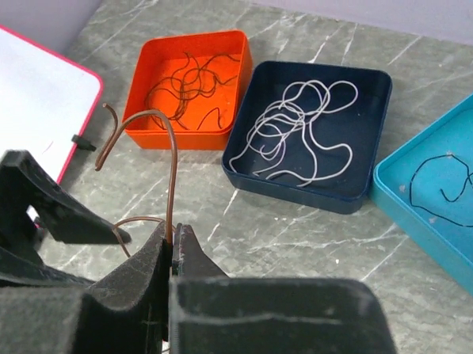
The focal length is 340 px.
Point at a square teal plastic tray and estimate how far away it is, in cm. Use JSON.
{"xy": [446, 184], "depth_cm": 41.7}
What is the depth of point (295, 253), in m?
0.448
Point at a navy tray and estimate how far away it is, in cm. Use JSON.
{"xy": [350, 127], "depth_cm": 48.0}
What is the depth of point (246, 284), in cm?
3.4
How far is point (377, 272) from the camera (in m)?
0.410
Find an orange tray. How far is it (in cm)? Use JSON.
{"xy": [192, 77], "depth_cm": 60.3}
